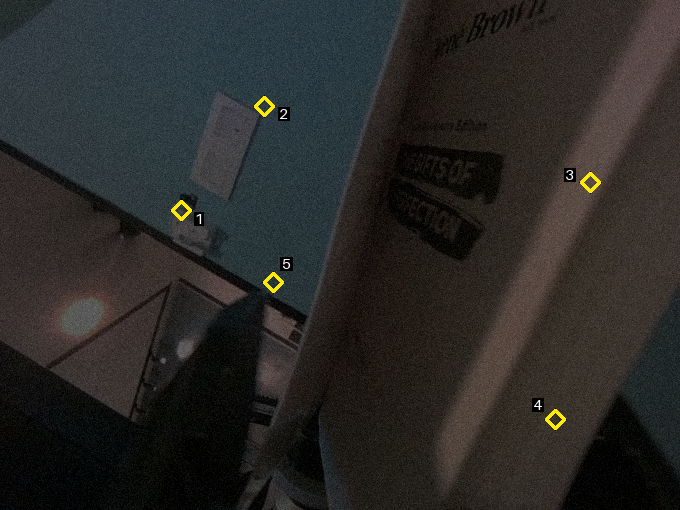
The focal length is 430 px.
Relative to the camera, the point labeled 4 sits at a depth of 6.0 cm.
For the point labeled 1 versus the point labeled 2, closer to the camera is the point labeled 2.
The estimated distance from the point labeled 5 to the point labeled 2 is 30.1 cm.
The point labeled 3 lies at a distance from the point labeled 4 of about 3.4 cm.
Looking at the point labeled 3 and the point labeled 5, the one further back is the point labeled 5.
